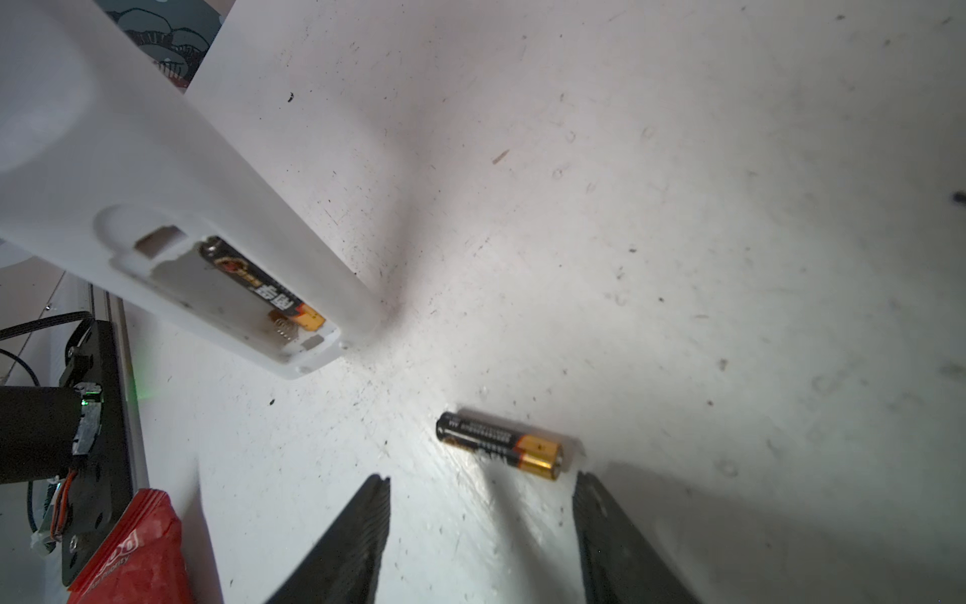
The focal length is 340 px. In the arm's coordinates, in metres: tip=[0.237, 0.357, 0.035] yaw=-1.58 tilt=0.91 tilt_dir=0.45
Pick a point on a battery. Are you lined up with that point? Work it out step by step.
Battery: at (528, 451)
Spot straight below the gripper: (509, 478)
Gap right in the image ≈ 0.010 m
Gap up in the image ≈ 0.009 m
Image right, in the arm's axes = (cos(yaw), sin(yaw)) = (cos(-1.58), sin(-1.58)) = (-0.009, -1.000)
Image up, in the arm's axes = (-sin(yaw), cos(yaw)) = (1.000, -0.009)
Move = gap right × image right + gap up × image up = 0.010 × (-0.009, -1.000) + 0.009 × (1.000, -0.009) = (0.009, -0.010) m
New position = tip + move = (0.237, 0.357) + (0.009, -0.010) = (0.246, 0.347) m
Length of the move = √(0.009² + (-0.010)²) = 0.013 m
Lined up (within 0.02 m)? 0.013 < 0.02, so yes
